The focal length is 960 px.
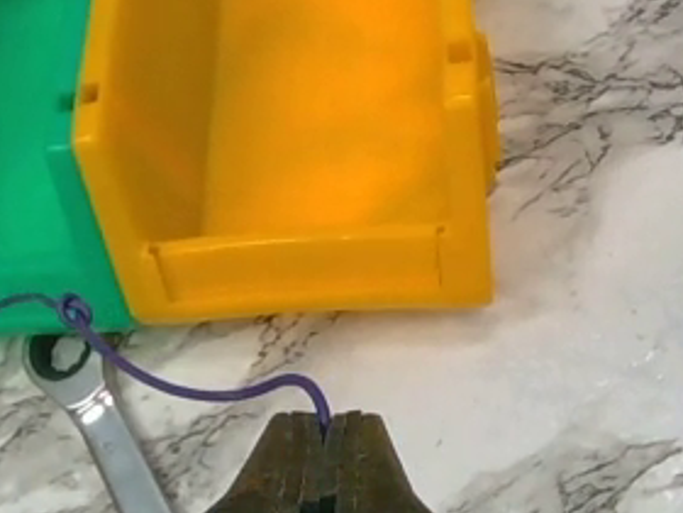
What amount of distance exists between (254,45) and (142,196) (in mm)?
101

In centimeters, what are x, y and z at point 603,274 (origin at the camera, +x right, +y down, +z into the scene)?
(8.7, 0.6, 31.6)

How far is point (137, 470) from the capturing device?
327 mm

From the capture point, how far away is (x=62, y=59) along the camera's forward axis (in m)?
0.307

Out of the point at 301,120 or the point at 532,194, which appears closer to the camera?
the point at 532,194

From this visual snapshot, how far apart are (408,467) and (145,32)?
16.7 centimetres

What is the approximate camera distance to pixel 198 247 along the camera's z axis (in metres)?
0.304

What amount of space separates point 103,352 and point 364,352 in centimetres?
9.4

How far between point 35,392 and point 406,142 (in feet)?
0.542

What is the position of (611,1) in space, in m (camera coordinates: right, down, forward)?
(0.099, -0.093, 0.354)

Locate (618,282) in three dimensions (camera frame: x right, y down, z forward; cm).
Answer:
(9.1, 0.9, 31.4)

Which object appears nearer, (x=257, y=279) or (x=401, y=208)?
(x=257, y=279)

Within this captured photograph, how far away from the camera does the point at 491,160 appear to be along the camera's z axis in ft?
1.020

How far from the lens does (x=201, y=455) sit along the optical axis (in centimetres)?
33.0

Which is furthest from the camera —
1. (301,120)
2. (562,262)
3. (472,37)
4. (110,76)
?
(301,120)

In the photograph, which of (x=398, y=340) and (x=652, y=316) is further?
(x=398, y=340)

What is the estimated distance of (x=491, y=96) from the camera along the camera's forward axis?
0.280 m

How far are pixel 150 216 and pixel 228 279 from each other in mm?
33

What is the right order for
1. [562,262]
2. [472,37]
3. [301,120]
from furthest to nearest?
[301,120], [562,262], [472,37]

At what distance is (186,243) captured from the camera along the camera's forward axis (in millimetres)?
307

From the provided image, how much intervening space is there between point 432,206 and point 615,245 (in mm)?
64

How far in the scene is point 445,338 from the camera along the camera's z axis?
0.322 metres

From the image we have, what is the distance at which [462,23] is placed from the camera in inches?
10.76
